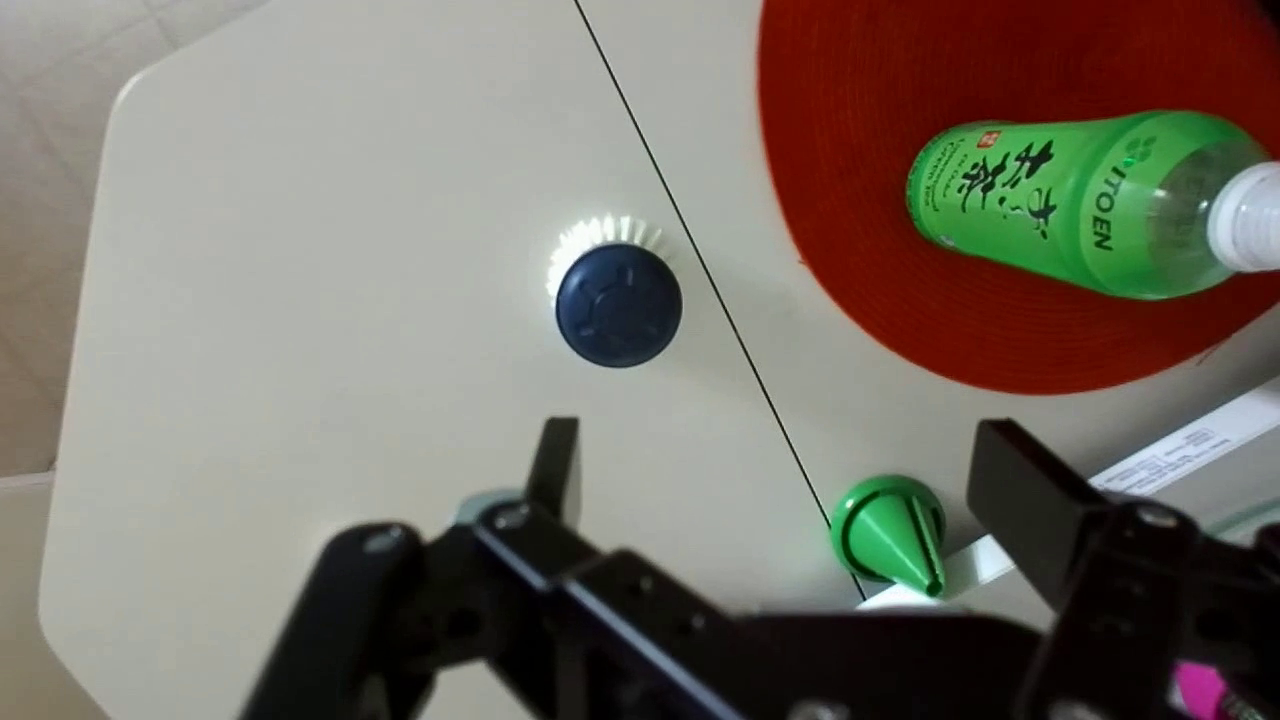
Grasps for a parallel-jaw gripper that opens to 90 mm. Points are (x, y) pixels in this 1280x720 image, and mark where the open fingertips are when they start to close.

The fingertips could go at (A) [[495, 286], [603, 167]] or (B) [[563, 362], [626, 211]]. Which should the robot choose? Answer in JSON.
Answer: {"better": "B", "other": "misses"}

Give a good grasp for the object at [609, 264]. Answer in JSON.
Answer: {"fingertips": [[535, 305], [698, 291]]}

